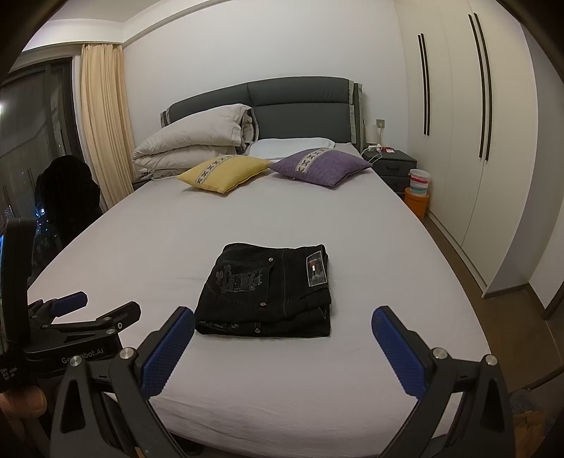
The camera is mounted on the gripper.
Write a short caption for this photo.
Gripper view of a bedroom with folded clothing

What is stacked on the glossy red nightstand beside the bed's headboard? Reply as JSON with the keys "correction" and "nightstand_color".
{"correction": "The nightstand is not red; it is dark, and no stack is clearly visible on it.", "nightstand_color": "dark grey or black"}

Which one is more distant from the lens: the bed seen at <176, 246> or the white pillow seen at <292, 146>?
The white pillow

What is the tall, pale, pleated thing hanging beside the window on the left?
It is a cream-coloured curtain.

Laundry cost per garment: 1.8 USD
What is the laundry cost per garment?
1.8 USD

